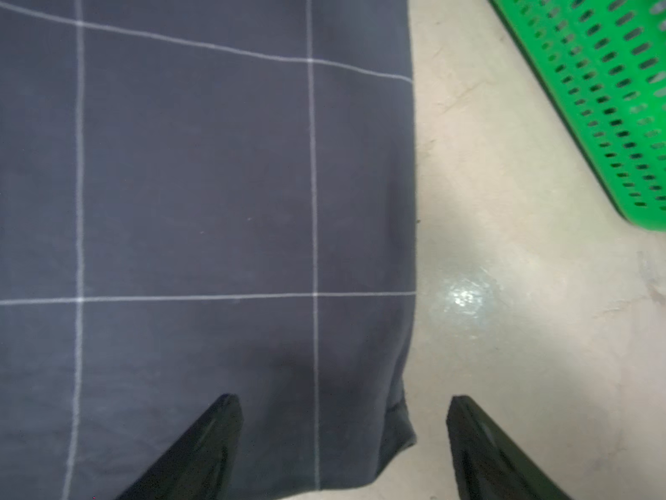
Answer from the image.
Query: How far are the fingers' ends from the basket at (645, 69)?
Result: That's about 208 mm.
Query: With respect to the gripper, is the navy cloth at (136, 265) located on the left or on the right?
Result: Left for the navy cloth at (136, 265).
Query: To line the tool tip up with the navy cloth at (136, 265), do you move up or down in the image?
Result: Nudge it up.
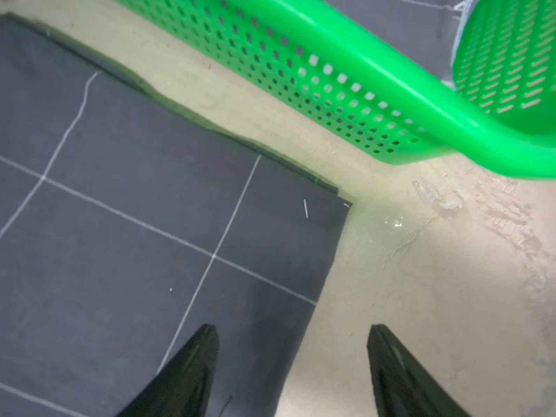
Query: How far are the fingers' ends from the basket at (535, 115)?
Result: That's about 155 mm.
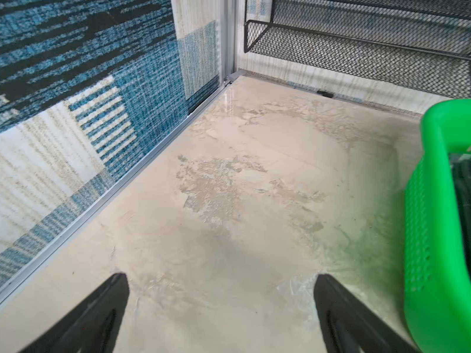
Query: How far are the fingers' ends from the green basket at (441, 335)?
Result: That's about 152 mm.
